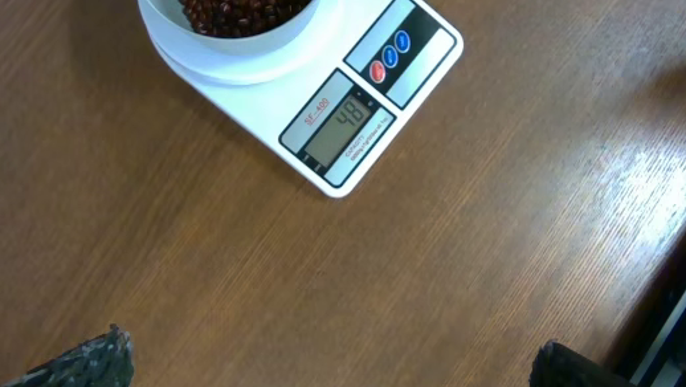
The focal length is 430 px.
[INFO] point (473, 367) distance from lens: 0.30 metres
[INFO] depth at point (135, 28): 0.34 metres
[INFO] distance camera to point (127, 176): 0.32 metres
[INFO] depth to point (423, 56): 0.32 metres
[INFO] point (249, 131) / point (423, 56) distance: 0.14 metres
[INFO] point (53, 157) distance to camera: 0.32 metres
